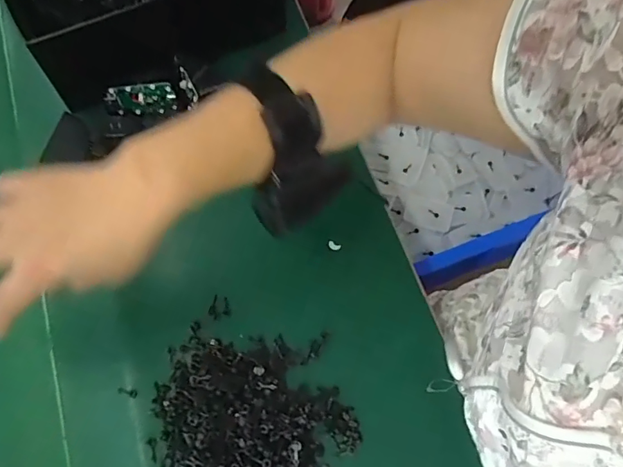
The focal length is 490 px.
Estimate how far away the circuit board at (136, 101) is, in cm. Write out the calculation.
Opposite edges: (104, 102), (177, 96)
Real size ~ 6.8 cm
Size in pixels = sqrt((177 - 104)**2 + (102 - 96)**2) = 73 px
Distance = focal length * real size / size in pixels = 490 * 6.8 / 73 = 45.6 cm
